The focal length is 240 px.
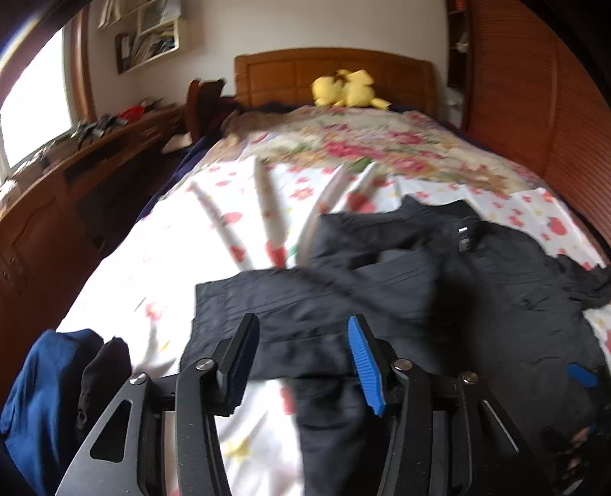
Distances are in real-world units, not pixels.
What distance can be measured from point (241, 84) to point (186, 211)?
1.301 m

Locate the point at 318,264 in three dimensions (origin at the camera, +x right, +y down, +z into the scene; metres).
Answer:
(0.018, 0.005, 0.288)

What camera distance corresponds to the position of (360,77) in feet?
3.446

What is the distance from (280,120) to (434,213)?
0.967 meters

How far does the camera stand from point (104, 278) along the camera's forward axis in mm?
312

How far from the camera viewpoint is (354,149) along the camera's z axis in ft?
2.365

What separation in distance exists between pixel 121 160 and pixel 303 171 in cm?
99.7

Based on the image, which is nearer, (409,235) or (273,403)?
(273,403)

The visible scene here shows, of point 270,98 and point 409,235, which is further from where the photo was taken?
point 270,98

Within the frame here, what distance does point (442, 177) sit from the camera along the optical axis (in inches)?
22.22

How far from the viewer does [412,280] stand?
229 mm

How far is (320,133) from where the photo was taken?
0.872 metres

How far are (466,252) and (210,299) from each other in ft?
1.271

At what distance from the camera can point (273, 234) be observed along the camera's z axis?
0.364 meters

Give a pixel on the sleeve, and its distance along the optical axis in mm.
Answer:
(306, 301), 231 mm

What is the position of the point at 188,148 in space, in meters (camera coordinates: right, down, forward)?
(-0.491, -0.477, 0.845)

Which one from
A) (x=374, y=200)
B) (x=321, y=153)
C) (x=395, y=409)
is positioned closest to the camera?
(x=395, y=409)

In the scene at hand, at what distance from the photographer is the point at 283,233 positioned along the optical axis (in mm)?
364
